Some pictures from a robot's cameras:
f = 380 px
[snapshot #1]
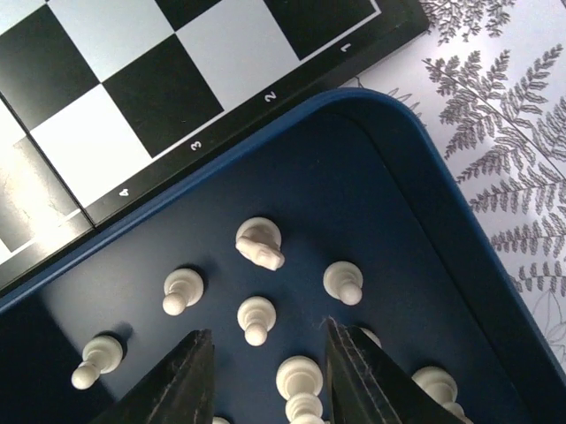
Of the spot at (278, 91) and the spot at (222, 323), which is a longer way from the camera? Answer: the spot at (222, 323)
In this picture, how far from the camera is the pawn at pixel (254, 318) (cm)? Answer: ~15.1 centimetres
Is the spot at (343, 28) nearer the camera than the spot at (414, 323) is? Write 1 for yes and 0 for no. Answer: 1
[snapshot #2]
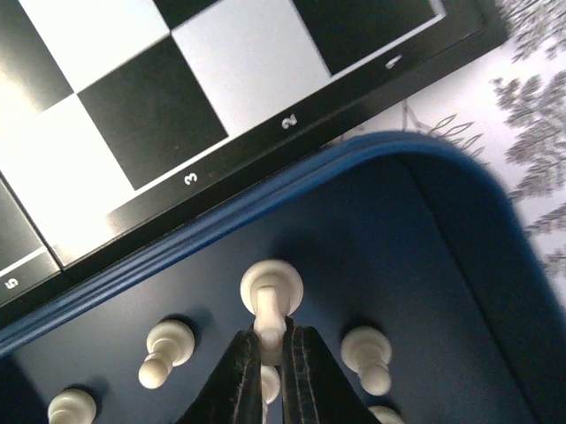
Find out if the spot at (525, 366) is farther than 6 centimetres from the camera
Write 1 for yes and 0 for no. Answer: 1
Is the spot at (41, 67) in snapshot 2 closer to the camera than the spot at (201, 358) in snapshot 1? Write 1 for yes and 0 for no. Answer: 0
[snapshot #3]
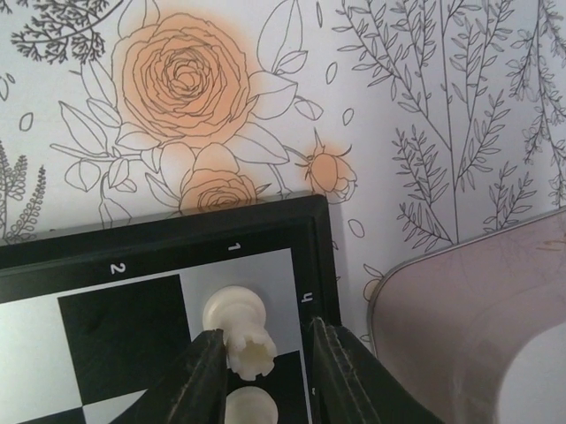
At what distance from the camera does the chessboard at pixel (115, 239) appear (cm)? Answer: ~10.0 centimetres
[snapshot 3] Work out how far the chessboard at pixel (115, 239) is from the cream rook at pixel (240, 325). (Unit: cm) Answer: ~4.1 centimetres
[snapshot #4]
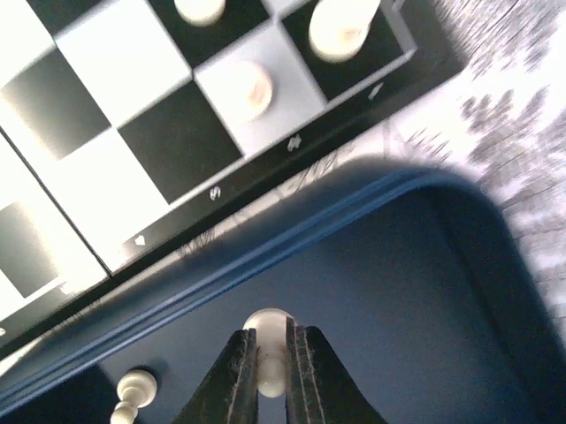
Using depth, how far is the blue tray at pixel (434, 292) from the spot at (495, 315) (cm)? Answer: ~2.5 centimetres
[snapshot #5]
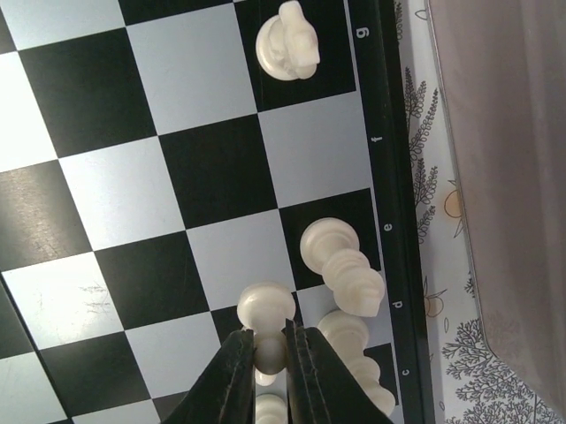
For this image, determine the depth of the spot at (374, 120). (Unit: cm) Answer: ~12.3 centimetres
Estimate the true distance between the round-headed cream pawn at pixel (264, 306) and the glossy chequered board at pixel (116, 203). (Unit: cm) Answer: ~6.0 centimetres
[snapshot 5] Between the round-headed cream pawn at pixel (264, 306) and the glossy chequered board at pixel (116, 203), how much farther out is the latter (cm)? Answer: ~2.0 centimetres
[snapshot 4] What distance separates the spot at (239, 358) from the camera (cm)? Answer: ~7.5 centimetres
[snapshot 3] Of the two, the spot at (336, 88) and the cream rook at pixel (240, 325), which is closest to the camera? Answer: the cream rook at pixel (240, 325)
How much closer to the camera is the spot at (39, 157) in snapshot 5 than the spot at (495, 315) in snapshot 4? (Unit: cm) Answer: 4.1 centimetres
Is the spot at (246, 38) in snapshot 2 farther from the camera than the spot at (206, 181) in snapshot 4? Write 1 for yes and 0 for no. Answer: 0
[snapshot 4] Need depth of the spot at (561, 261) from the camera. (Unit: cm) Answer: ~15.8 centimetres
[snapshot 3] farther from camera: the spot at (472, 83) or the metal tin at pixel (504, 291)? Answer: the spot at (472, 83)
